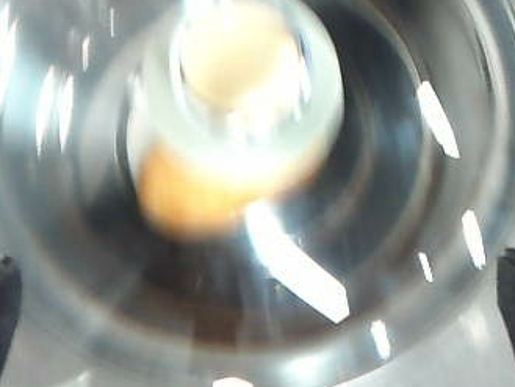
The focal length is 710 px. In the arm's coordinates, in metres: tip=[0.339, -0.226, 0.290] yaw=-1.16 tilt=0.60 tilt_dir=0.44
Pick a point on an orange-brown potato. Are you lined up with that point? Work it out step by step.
Orange-brown potato: pixel (188, 201)
Spot straight below the gripper: (272, 297)
Error right in the picture ~ -0.035 m
Error up in the picture ~ 0.039 m
Picture right, in the arm's axes = (cos(yaw), sin(yaw)) = (cos(-1.16), sin(-1.16)) = (0.399, -0.917)
Picture up, in the arm's axes = (-sin(yaw), cos(yaw)) = (0.917, 0.399)
Move = error right * picture right + error up * picture up = -0.035 * (0.399, -0.917) + 0.039 * (0.917, 0.399) = (0.022, 0.048) m
Goal = tip + move = (0.339, -0.226) + (0.022, 0.048) = (0.361, -0.178) m
Length of the move = sqrt(0.022**2 + 0.048**2) = 0.053 m
Lined up (within 0.02 m)? 0.053 >= 0.02, so no
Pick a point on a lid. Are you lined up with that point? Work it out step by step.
Lid: pixel (30, 71)
Spot straight below the gripper: (272, 297)
Error right in the picture ~ -0.105 m
Error up in the picture ~ 0.097 m
Picture right, in the arm's axes = (cos(yaw), sin(yaw)) = (cos(-1.16), sin(-1.16)) = (0.399, -0.917)
Picture up, in the arm's axes = (-sin(yaw), cos(yaw)) = (0.917, 0.399)
Move = error right * picture right + error up * picture up = -0.105 * (0.399, -0.917) + 0.097 * (0.917, 0.399) = (0.047, 0.135) m
Goal = tip + move = (0.339, -0.226) + (0.047, 0.135) = (0.386, -0.091) m
Length of the move = sqrt(0.047**2 + 0.135**2) = 0.143 m
Lined up (within 0.02 m)? 0.143 >= 0.02, so no
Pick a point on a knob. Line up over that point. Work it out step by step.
Knob: pixel (235, 93)
Spot straight below the gripper: (272, 297)
Error right in the picture ~ -0.010 m
Error up in the picture ~ 0.062 m
Picture right, in the arm's axes = (cos(yaw), sin(yaw)) = (cos(-1.16), sin(-1.16)) = (0.399, -0.917)
Picture up, in the arm's axes = (-sin(yaw), cos(yaw)) = (0.917, 0.399)
Move = error right * picture right + error up * picture up = -0.010 * (0.399, -0.917) + 0.062 * (0.917, 0.399) = (0.053, 0.034) m
Goal = tip + move = (0.339, -0.226) + (0.053, 0.034) = (0.392, -0.192) m
Length of the move = sqrt(0.053**2 + 0.034**2) = 0.063 m
Lined up before the move (within 0.02 m)? 0.063 >= 0.02, so no
